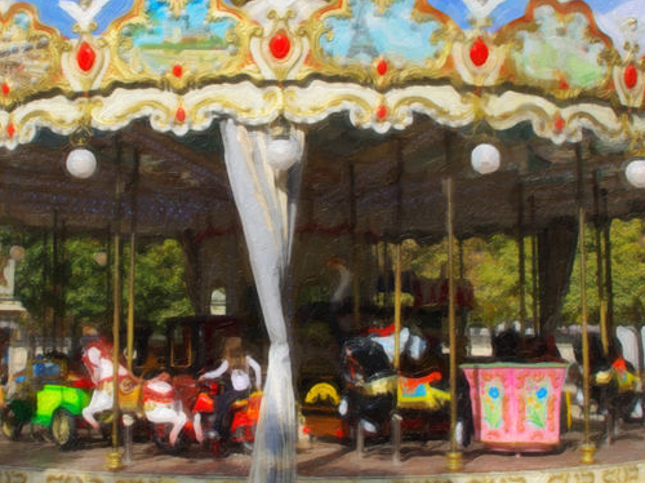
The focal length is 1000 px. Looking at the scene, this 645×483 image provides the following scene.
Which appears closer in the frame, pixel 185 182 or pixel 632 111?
pixel 632 111

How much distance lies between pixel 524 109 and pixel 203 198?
23.7 ft

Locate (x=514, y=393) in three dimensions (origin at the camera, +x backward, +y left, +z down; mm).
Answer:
(-10048, -1882, 1488)

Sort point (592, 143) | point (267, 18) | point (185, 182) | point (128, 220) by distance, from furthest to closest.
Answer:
1. point (128, 220)
2. point (185, 182)
3. point (592, 143)
4. point (267, 18)

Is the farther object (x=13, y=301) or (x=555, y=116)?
(x=13, y=301)

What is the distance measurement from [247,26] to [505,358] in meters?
5.82

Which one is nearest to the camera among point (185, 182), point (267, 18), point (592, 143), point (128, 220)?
point (267, 18)

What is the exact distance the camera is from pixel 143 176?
13.6m

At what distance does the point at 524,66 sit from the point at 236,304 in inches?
282

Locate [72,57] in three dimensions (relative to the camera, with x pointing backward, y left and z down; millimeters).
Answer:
(-8561, 2164, -1594)

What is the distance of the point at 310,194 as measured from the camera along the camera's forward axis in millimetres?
14170

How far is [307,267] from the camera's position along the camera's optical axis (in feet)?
45.4

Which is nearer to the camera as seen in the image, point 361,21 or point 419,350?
point 361,21

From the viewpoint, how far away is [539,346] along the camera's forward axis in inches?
511

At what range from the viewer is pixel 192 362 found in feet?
41.2

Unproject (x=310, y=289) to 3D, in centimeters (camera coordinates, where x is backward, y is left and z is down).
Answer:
(-1441, 18, 69)

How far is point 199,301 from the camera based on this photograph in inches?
624

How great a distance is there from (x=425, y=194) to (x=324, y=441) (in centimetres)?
509

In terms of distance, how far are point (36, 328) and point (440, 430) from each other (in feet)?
73.5

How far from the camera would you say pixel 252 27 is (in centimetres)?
828

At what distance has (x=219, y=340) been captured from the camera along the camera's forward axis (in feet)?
40.9

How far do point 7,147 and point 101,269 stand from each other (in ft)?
59.9

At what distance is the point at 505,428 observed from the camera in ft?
33.1
